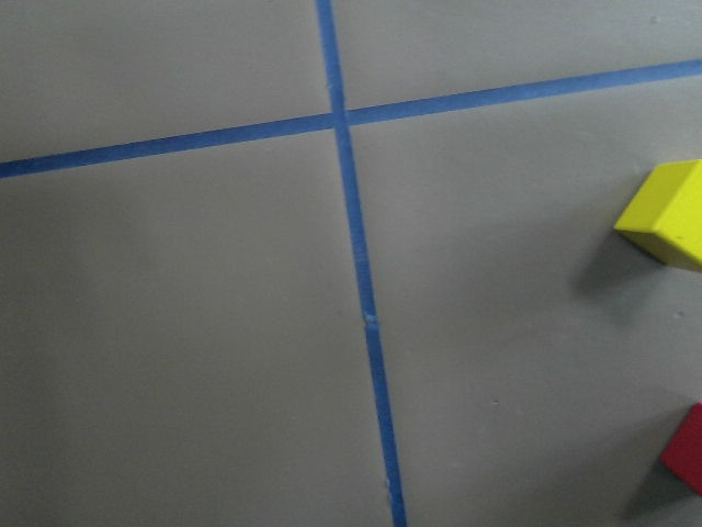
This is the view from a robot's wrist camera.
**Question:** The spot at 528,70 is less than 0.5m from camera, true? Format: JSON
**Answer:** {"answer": true}

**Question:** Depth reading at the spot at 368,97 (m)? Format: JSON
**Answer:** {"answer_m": 0.326}

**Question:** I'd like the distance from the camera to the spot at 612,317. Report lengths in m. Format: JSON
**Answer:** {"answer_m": 0.340}

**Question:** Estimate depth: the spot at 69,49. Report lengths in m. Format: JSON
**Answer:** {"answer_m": 0.326}

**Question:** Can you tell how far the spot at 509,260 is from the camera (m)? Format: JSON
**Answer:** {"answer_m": 0.337}

